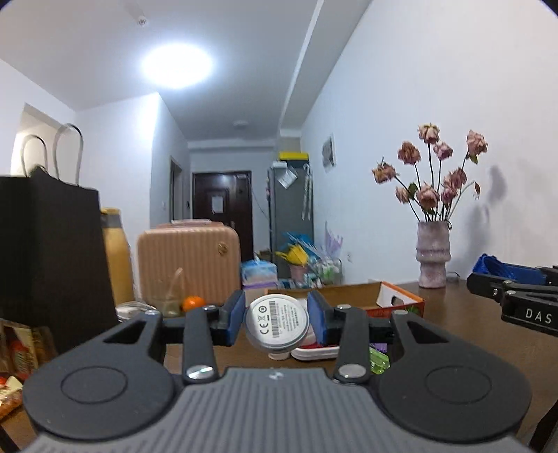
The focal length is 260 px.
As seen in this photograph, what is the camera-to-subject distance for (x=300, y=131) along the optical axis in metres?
3.840

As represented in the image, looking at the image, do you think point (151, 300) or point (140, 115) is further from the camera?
point (140, 115)

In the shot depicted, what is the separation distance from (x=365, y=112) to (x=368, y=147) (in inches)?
10.70

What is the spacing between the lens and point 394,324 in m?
0.088

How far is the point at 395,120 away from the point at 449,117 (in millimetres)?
467

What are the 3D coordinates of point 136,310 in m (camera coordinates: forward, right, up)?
(0.580, -0.367, -0.200)

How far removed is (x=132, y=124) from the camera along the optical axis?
263.1cm

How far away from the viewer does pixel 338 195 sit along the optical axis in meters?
2.396

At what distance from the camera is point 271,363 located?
40.1cm

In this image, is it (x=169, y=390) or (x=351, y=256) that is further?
(x=351, y=256)

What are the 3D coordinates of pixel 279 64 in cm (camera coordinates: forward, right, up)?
(236.3, 1.2, 178.4)

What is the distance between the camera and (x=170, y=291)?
0.648 m

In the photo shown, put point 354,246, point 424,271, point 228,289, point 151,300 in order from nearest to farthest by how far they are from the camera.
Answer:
point 151,300 < point 228,289 < point 424,271 < point 354,246

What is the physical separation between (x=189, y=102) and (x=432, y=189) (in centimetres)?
331.8

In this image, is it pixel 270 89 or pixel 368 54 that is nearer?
pixel 368 54

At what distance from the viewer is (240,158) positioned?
490.1cm

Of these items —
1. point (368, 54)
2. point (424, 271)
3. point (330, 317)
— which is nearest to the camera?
point (330, 317)

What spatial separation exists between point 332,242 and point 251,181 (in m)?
2.776

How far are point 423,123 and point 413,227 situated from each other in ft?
1.791

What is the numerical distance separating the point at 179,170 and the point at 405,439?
4.459 metres

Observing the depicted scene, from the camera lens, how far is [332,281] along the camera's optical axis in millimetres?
2300

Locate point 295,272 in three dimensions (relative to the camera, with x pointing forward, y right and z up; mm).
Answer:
(3026, 201, -463)

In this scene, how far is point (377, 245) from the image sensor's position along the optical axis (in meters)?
1.674
